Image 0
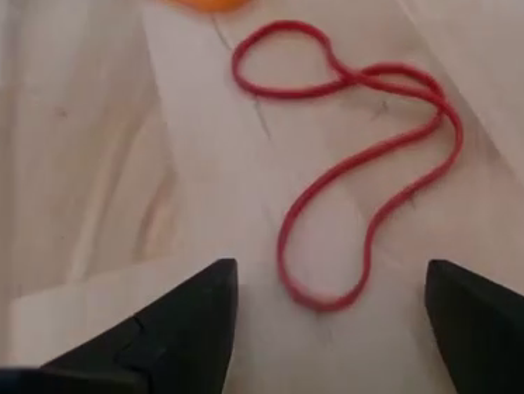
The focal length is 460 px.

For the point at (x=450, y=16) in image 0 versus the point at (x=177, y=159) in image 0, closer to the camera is the point at (x=177, y=159) in image 0.
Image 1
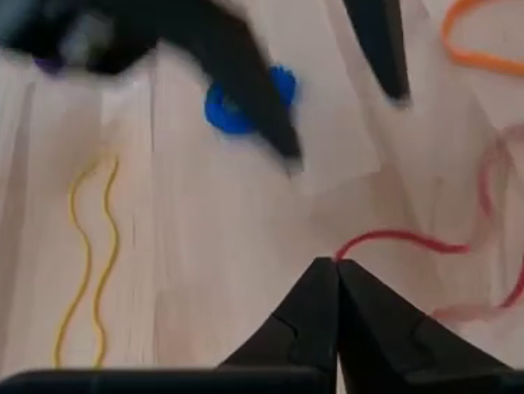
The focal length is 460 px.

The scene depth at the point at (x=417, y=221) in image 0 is 11.8 centimetres.
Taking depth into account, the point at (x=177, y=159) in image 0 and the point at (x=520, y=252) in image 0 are 9.7 centimetres apart.
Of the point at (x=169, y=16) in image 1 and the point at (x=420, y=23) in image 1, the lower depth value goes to the point at (x=169, y=16) in image 1.
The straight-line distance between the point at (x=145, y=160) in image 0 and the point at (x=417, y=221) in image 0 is 8.0 centimetres.
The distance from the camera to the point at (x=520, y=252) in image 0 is 11.1 centimetres.
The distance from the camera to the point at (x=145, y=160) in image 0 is 13.7 centimetres.
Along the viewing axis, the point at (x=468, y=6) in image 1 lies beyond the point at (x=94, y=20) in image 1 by 6.4 centimetres.
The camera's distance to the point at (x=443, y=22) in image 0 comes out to 15.8 centimetres.
